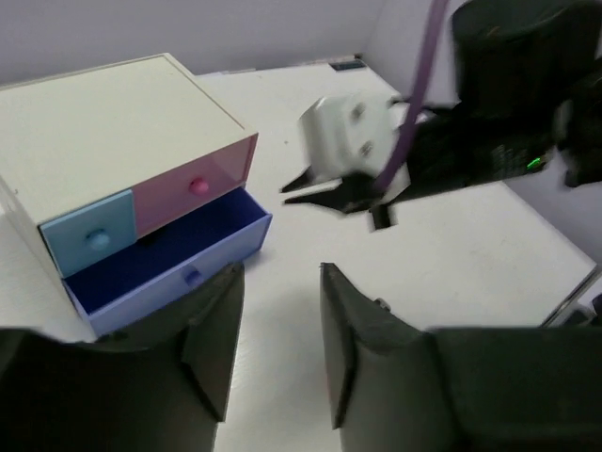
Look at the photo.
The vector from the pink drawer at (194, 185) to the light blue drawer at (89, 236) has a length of 11 cm.
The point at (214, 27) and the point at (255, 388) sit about 64 cm from each other.
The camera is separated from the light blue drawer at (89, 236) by 32 cm.
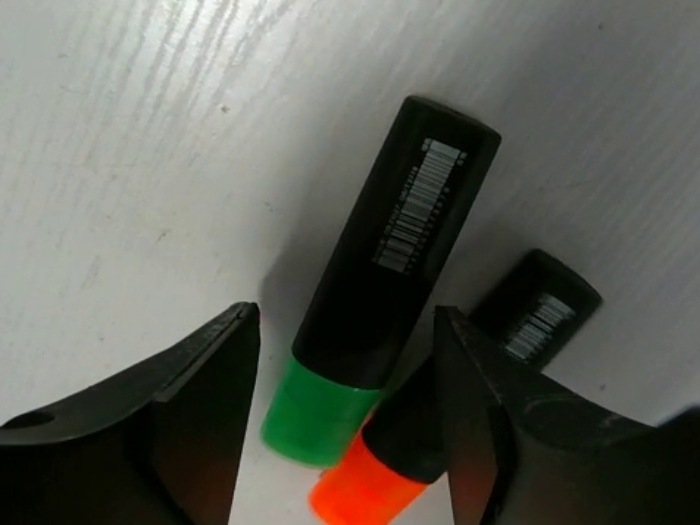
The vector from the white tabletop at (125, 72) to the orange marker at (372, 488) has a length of 13 cm.
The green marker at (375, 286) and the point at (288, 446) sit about 6 cm from each other.
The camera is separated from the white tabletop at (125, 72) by 14 cm.
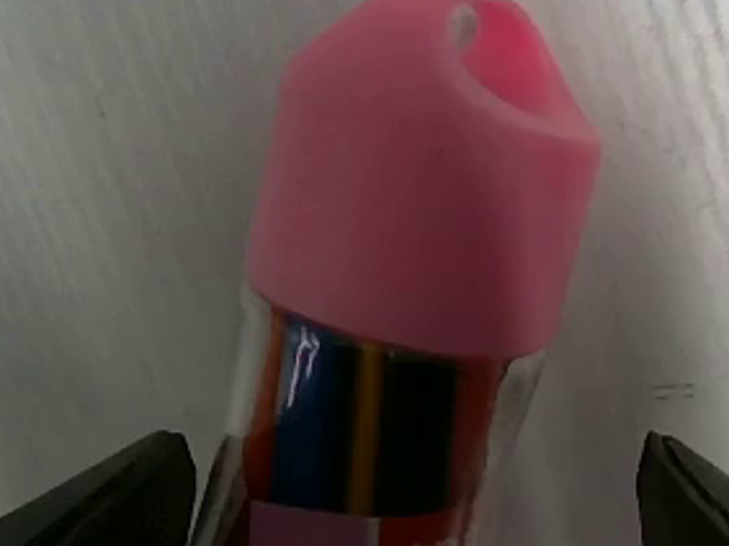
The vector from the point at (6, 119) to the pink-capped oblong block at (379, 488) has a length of 9 cm.
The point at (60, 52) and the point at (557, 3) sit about 7 cm from each other.
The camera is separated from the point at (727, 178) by 15 cm.
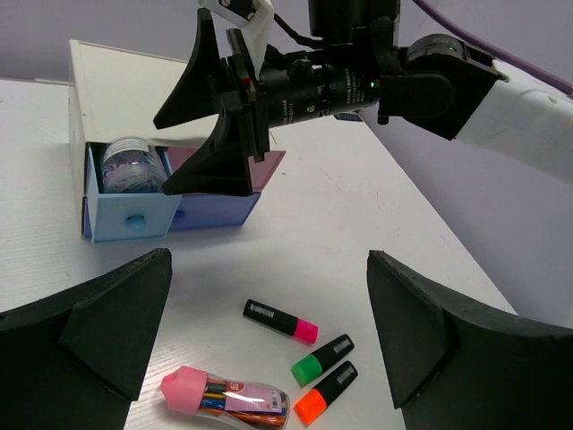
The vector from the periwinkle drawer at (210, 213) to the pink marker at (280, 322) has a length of 18 cm.
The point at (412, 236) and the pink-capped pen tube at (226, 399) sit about 53 cm from each other.
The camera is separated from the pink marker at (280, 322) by 46 cm.
